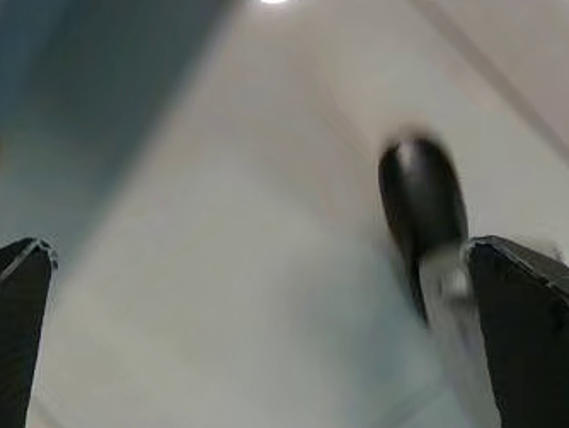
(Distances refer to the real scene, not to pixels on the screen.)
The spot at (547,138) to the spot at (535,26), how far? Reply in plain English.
The vector from the spot at (547,138) to the spot at (535,26) has a length of 102 mm.
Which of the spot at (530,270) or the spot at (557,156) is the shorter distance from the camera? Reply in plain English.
From the camera's viewpoint, the closer of the spot at (530,270) and the spot at (557,156) is the spot at (530,270).
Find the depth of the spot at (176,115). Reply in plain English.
The range from the camera to the spot at (176,115) is 684 mm.
